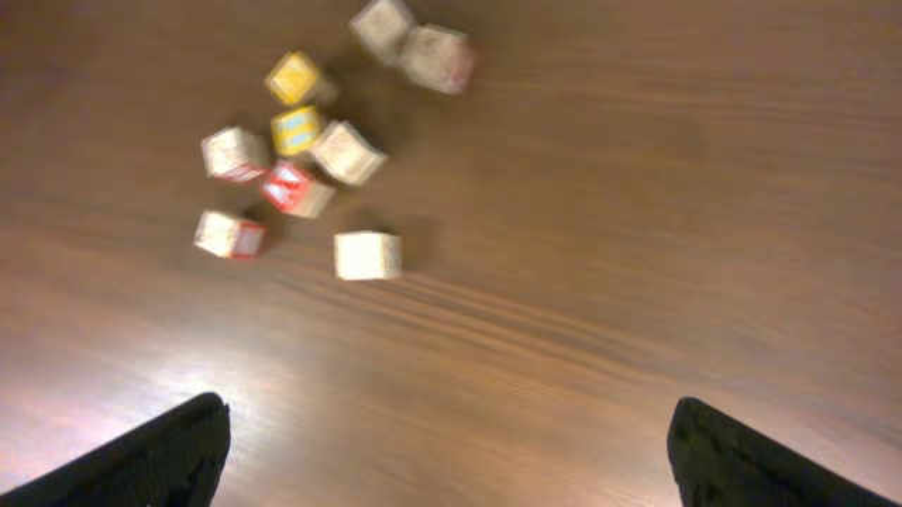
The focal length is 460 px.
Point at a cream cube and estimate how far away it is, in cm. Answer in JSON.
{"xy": [368, 251], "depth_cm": 31.4}
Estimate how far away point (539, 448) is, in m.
0.298
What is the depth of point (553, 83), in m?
0.313
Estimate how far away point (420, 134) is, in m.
0.340
